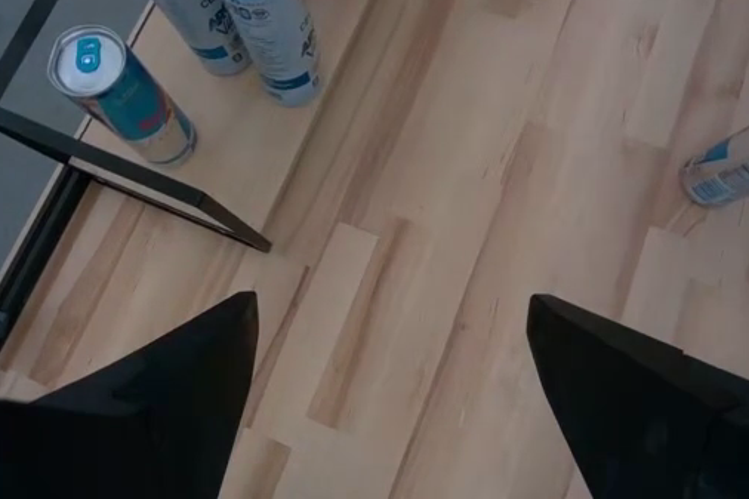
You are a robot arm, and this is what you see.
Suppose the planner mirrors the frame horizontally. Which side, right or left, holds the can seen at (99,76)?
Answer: right
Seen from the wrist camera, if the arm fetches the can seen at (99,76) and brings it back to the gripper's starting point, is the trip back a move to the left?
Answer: no
